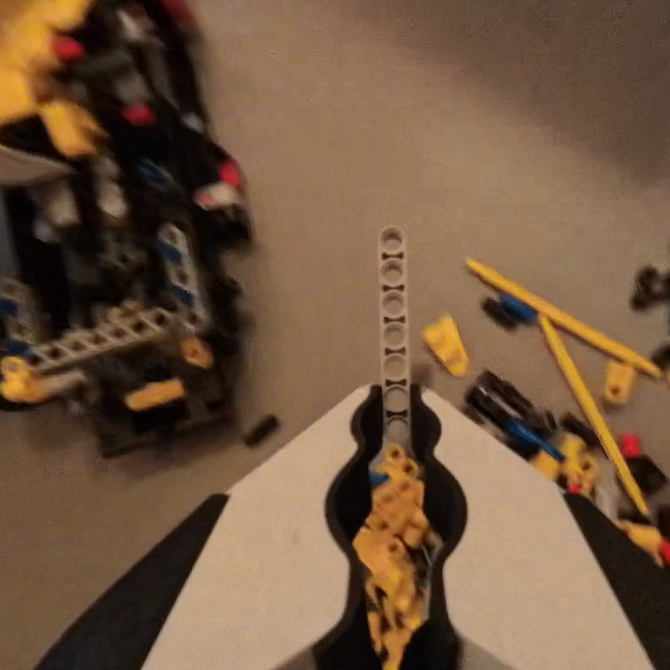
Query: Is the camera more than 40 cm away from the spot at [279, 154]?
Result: nope
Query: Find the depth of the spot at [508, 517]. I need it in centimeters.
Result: Roughly 8.2 cm.
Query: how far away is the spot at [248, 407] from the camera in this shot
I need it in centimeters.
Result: About 23.3 cm from the camera.
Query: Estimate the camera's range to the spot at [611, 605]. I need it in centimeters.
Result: The depth is 6.3 cm.
